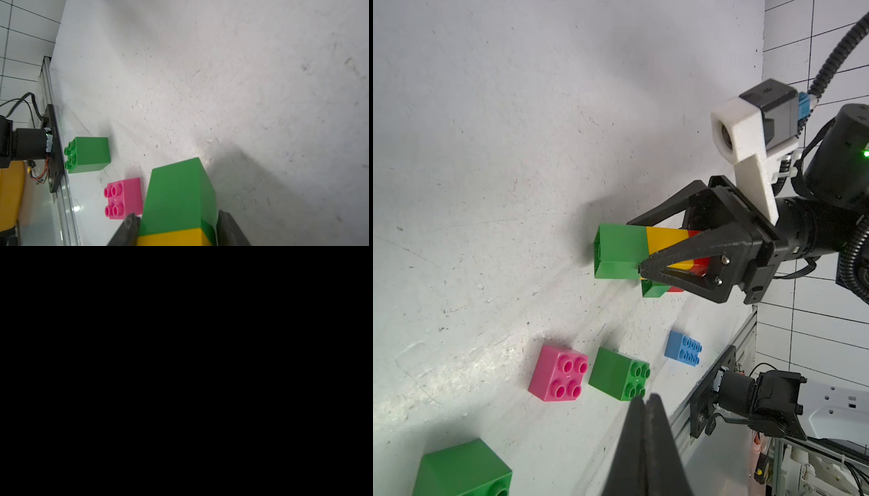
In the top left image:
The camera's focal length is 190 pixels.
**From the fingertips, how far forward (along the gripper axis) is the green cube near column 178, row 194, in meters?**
0.005

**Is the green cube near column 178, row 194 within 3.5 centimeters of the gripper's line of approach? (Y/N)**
Y

